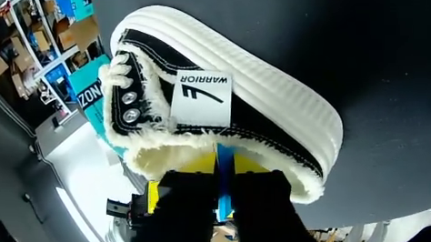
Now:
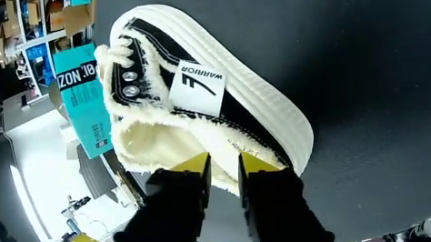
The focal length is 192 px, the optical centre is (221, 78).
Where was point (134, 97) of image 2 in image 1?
[134, 123]
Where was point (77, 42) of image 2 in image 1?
[93, 52]
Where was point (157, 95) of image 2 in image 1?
[158, 116]
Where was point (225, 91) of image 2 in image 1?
[233, 95]
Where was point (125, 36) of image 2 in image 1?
[122, 52]
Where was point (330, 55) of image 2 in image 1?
[349, 30]
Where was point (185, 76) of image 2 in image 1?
[185, 88]
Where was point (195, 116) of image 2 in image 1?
[202, 132]
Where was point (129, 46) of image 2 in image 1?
[126, 63]
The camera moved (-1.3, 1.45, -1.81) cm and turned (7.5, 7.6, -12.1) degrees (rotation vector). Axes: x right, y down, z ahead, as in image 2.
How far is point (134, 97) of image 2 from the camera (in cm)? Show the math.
In image 1: (134, 123)
Lens distortion: too large to triangulate
Depth by eye ≈ 11.1 cm
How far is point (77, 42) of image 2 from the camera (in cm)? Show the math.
In image 1: (93, 52)
Lens distortion: too large to triangulate
Depth by eye ≈ 236.2 cm
